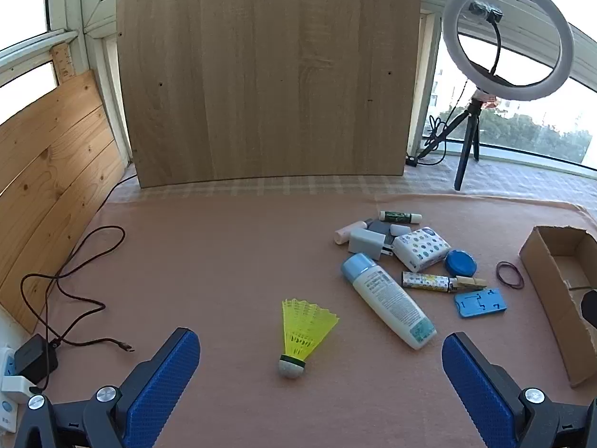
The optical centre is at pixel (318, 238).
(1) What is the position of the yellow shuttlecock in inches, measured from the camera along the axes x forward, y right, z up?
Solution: 11.4, -0.5, -3.1
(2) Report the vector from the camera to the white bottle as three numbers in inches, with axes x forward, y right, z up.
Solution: 13.7, 2.5, -1.9
